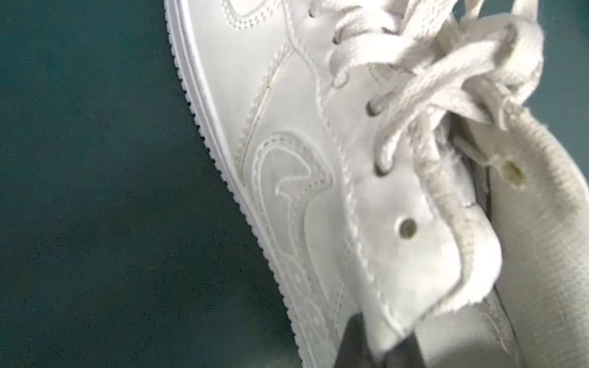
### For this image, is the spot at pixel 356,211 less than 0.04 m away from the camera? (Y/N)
N

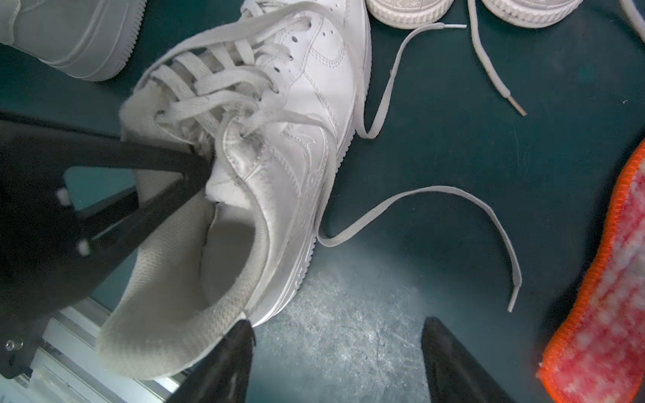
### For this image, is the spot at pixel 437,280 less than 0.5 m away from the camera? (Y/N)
Y

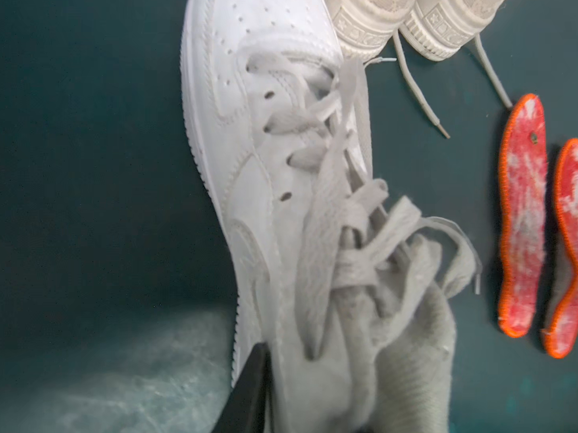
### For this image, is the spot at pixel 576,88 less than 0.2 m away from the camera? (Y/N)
N

